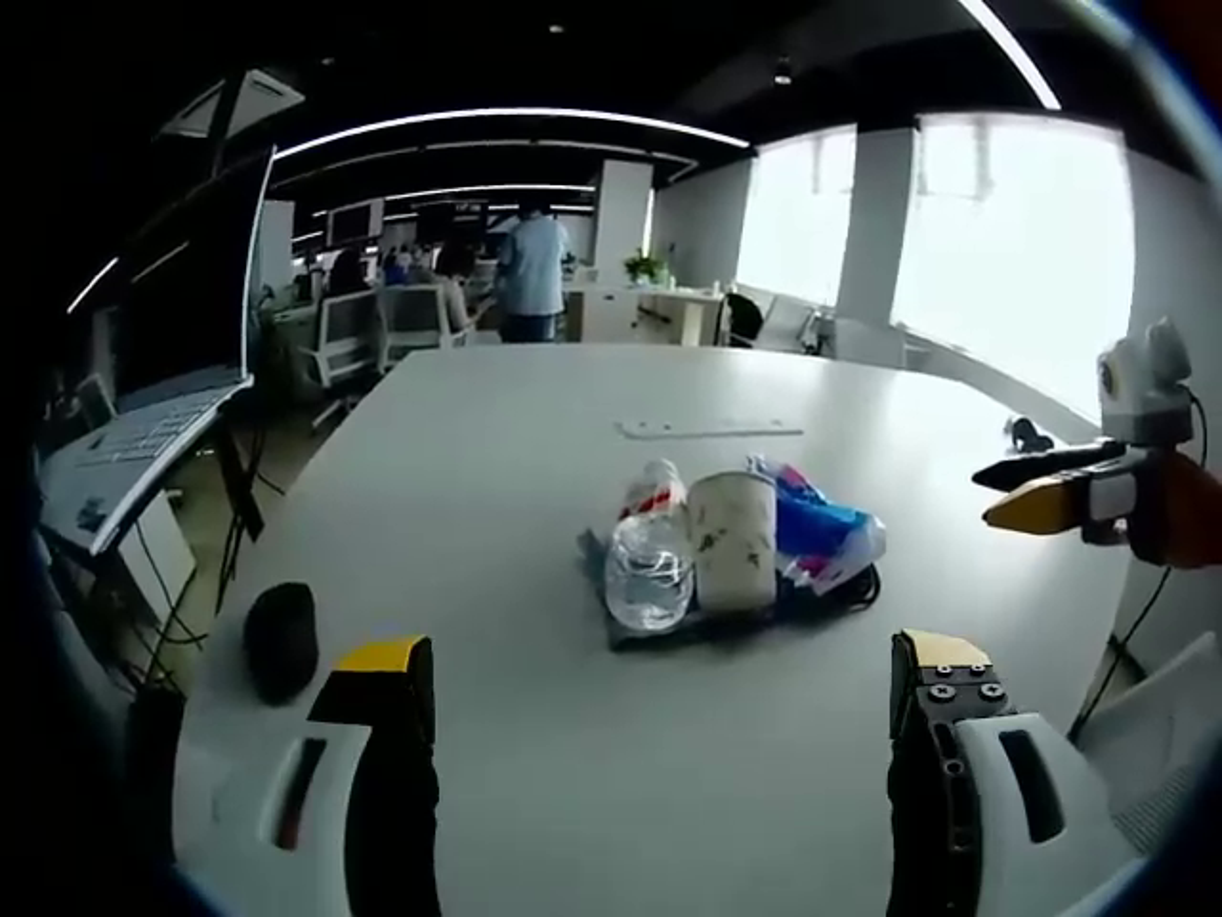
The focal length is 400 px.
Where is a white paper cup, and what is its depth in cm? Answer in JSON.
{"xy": [732, 505], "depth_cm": 26.2}
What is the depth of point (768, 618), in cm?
27.9
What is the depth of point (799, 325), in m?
2.483
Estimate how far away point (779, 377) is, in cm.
93.4
